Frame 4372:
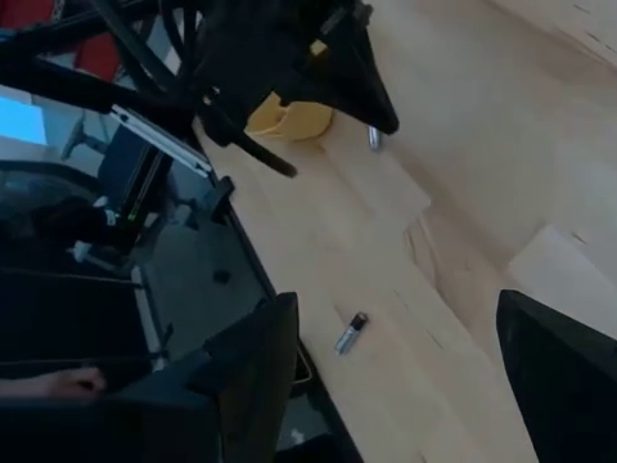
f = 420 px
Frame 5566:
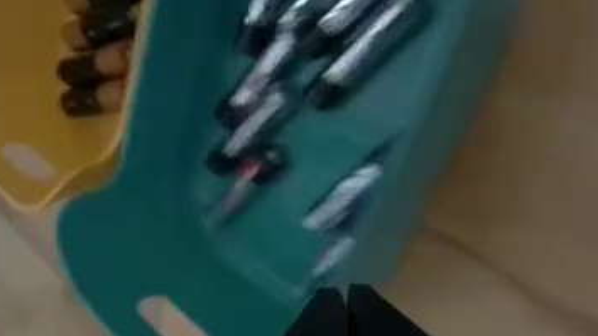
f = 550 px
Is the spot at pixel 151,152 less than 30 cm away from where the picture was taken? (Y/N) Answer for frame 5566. Y
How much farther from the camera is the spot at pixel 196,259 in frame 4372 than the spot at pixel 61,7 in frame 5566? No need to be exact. 205 cm
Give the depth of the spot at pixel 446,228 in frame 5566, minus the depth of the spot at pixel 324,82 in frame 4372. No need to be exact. -9 cm
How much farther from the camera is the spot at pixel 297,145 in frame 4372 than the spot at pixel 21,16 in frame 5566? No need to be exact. 20 cm
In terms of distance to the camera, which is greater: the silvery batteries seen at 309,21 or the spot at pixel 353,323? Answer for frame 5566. the silvery batteries seen at 309,21
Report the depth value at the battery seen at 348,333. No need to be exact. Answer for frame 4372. 37 cm
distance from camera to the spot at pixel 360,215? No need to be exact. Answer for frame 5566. 18 cm
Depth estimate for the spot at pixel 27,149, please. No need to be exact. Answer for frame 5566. 23 cm
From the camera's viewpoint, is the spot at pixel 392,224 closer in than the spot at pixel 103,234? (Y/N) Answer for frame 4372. Y
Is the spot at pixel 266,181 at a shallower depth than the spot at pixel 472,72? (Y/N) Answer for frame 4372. N
